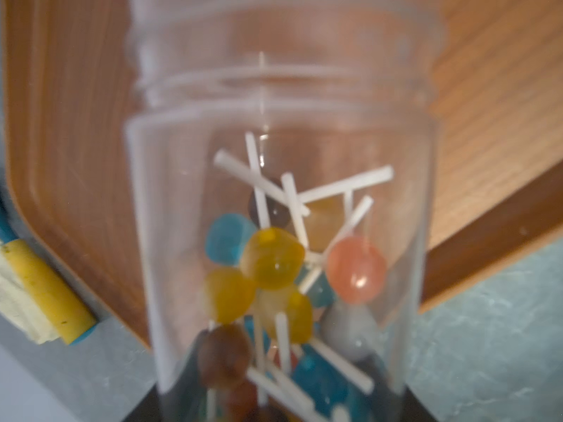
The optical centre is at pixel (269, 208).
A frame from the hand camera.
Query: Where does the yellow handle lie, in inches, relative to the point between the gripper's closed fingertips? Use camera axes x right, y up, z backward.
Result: (-7.9, -1.8, -5.3)
